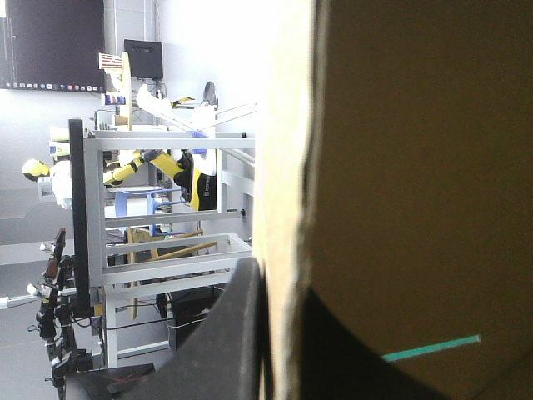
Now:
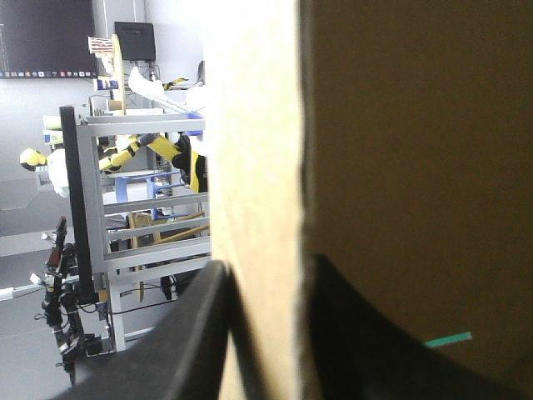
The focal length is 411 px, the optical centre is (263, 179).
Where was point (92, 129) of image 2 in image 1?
[99, 143]
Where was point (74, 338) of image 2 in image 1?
[66, 353]
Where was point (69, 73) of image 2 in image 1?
[77, 87]
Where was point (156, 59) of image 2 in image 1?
[164, 78]
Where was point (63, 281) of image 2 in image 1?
[59, 293]
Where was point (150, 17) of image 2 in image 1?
[159, 37]
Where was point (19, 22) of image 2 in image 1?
[31, 35]
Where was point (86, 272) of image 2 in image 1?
[84, 285]
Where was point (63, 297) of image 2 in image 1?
[58, 309]
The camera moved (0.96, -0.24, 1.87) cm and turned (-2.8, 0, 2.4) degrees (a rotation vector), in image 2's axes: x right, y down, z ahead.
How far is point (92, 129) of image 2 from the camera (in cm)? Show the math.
Same point in image 1: (99, 143)
Lens distortion: small
Without the rotation = (99, 143) rotated by (2.8, 0, -2.4) degrees = (96, 130)
Disparity in x = 96 − 92 = 4 px, too small to triangulate
Estimated depth ≈ 170.5 cm
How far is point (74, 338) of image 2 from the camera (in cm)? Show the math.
Same point in image 1: (66, 353)
Lens distortion: small
Without the rotation = (66, 353) rotated by (2.8, 0, -2.4) degrees = (77, 338)
Disparity in x = 77 − 74 = 3 px, too small to triangulate
Estimated depth ≈ 242.0 cm
